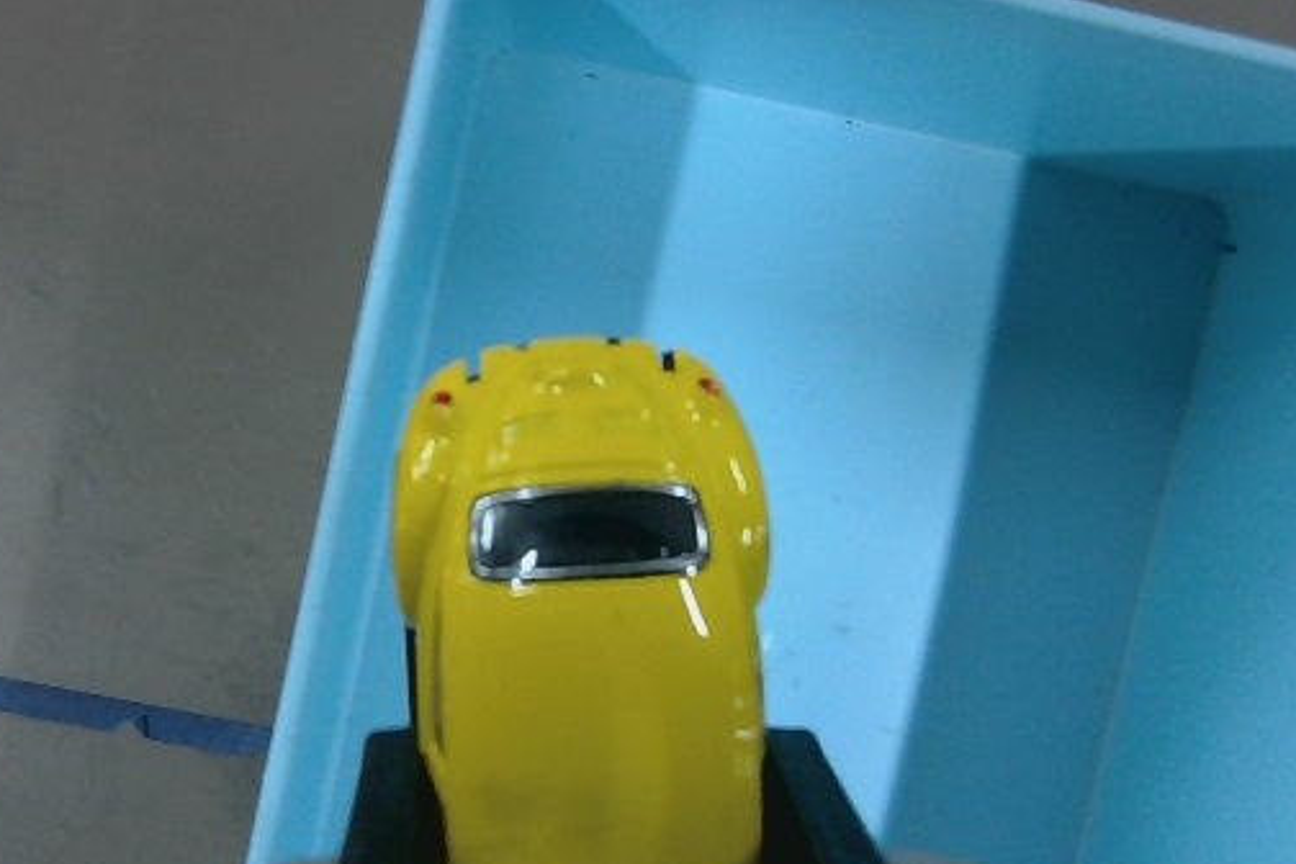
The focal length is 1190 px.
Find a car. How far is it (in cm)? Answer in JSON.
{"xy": [579, 495], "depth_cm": 13.6}
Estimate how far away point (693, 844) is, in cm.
13.4
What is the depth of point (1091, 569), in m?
0.344
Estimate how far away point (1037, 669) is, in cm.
34.5
